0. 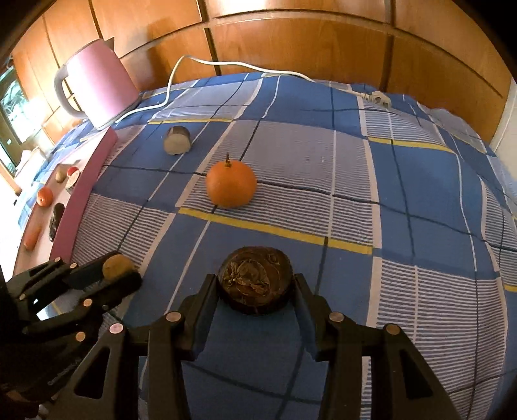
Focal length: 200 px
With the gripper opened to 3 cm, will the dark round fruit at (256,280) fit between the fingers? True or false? false
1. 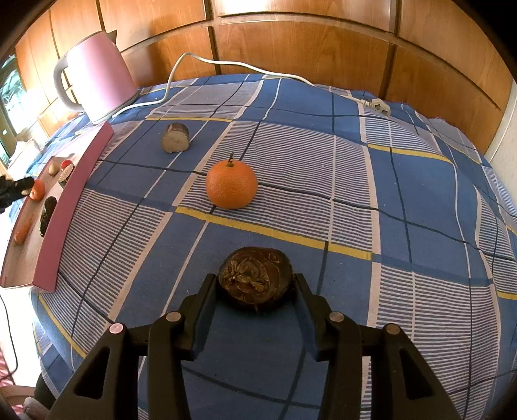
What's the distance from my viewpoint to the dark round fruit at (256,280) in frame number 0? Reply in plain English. About 10.3 cm from the camera.
